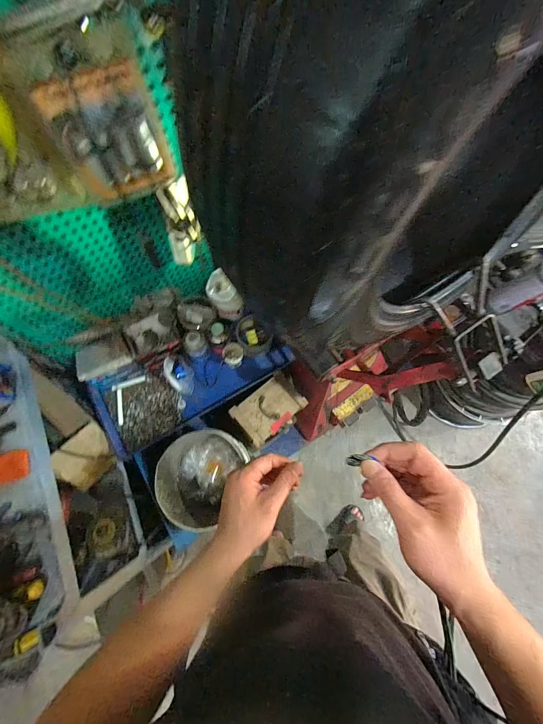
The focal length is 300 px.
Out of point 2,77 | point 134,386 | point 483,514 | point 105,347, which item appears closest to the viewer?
point 2,77

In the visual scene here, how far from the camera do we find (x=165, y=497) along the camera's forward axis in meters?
0.991

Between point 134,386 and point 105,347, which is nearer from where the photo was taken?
point 105,347

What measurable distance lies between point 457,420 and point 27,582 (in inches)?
63.66

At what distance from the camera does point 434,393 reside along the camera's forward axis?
1.423 metres

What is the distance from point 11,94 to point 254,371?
0.724 meters

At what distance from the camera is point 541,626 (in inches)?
45.37

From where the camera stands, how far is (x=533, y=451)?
4.513 ft

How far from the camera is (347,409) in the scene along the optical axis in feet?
3.942

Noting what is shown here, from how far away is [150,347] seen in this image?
82.1 cm

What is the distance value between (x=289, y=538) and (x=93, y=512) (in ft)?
2.596

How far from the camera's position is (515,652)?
0.231 m

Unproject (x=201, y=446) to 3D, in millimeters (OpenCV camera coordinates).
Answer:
(-272, 328, 1146)

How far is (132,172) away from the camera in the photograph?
343 mm

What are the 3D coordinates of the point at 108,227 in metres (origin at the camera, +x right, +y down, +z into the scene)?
(-0.314, -0.259, 0.572)

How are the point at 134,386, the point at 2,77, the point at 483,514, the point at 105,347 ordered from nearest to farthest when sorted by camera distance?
1. the point at 2,77
2. the point at 105,347
3. the point at 134,386
4. the point at 483,514

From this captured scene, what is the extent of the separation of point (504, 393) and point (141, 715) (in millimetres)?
1335

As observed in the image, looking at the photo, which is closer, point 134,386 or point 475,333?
point 475,333

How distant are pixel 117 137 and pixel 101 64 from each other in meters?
0.056

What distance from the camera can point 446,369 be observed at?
64.4 cm

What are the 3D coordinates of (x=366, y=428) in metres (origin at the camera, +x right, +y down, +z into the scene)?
(0.468, 0.328, 1.467)

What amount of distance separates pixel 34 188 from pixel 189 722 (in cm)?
58.4

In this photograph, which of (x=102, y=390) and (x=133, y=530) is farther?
(x=133, y=530)
